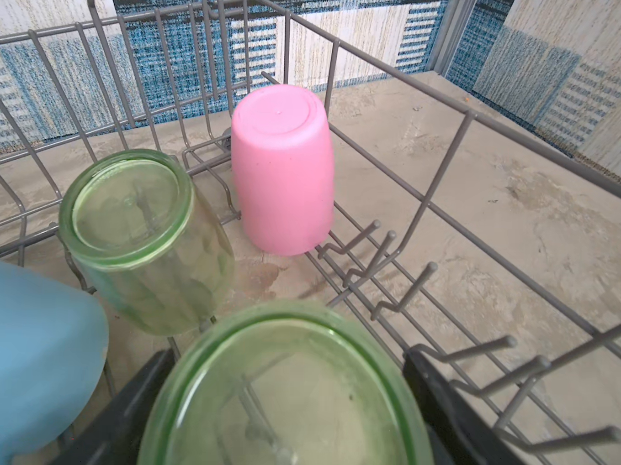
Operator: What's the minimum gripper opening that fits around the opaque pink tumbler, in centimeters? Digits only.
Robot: 6.6
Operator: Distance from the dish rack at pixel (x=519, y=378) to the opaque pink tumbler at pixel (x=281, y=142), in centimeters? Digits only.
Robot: 15.1
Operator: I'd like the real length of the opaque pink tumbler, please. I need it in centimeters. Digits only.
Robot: 11.8
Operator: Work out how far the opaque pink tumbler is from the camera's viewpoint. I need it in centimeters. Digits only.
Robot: 17.5
